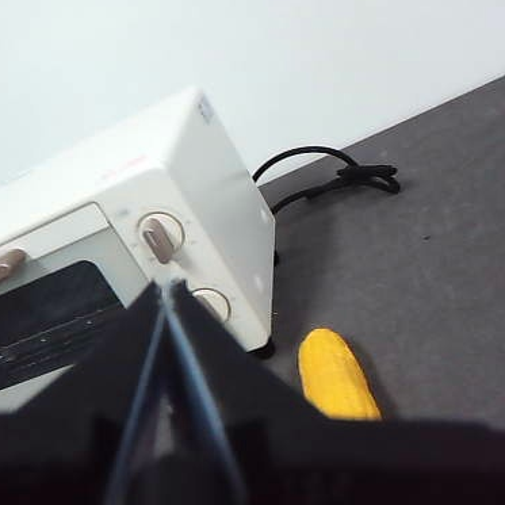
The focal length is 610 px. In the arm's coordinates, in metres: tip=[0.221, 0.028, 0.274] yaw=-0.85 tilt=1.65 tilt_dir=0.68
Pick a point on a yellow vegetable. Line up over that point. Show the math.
Yellow vegetable: pixel (332, 377)
Going straight down, the gripper lands: below the image
Gap right in the image: about 0.018 m
Gap up in the image: about 0.236 m
Image right, in the arm's axes = (cos(yaw), sin(yaw)) = (cos(-0.85), sin(-0.85)) = (0.660, -0.751)
Image up, in the arm's axes = (-sin(yaw), cos(yaw)) = (0.751, 0.660)
Move = gap right * image right + gap up * image up = 0.018 * (0.660, -0.751) + 0.236 * (0.751, 0.660) = (0.189, 0.142) m
Goal = tip + move = (0.221, 0.028) + (0.189, 0.142) = (0.410, 0.170) m
Distance to move = sqrt(0.189^2 + 0.142^2) = 0.236 m
Lined up before the move (within 0.02 m)? 0.236 >= 0.02, so no
